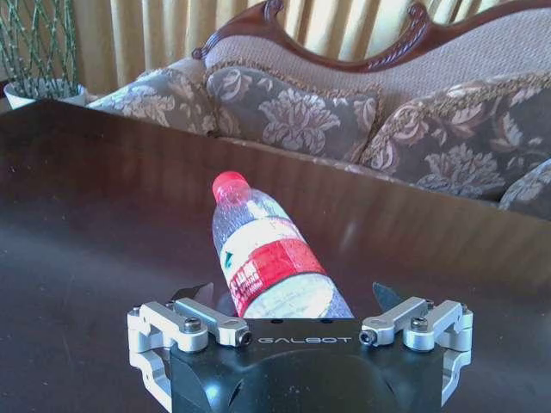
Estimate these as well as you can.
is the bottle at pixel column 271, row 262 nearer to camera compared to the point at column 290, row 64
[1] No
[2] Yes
2
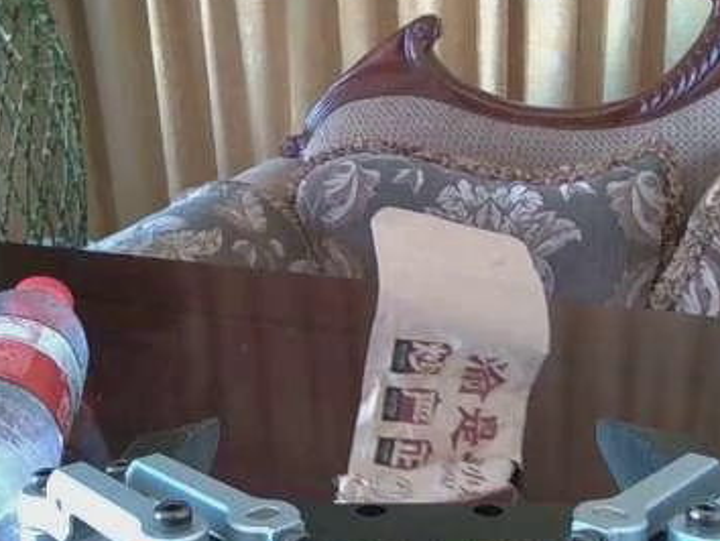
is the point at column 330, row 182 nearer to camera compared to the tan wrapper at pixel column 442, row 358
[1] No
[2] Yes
1
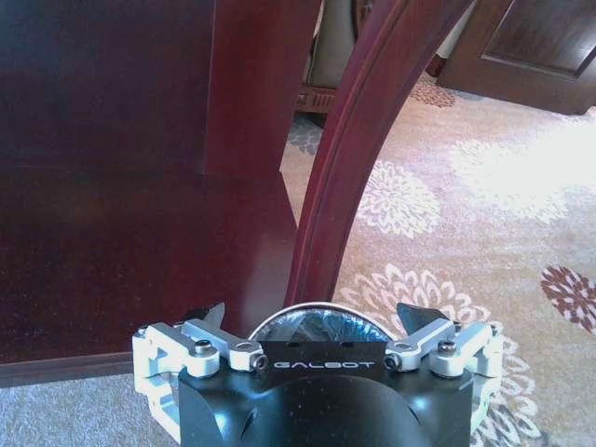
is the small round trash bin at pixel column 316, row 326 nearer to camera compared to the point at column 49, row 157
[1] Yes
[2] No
1
